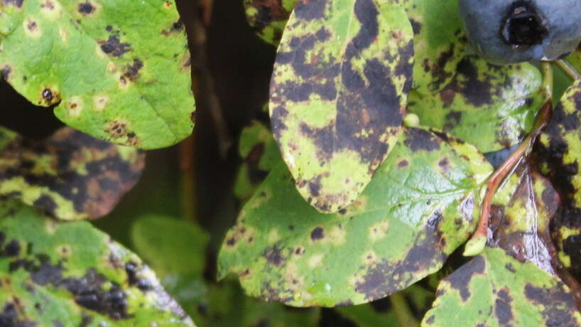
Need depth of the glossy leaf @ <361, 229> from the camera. 11.4 centimeters
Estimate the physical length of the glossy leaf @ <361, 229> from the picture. 2.2 centimeters
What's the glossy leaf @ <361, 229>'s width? 1.2 centimeters
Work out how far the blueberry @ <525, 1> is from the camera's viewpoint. 10.8 centimeters
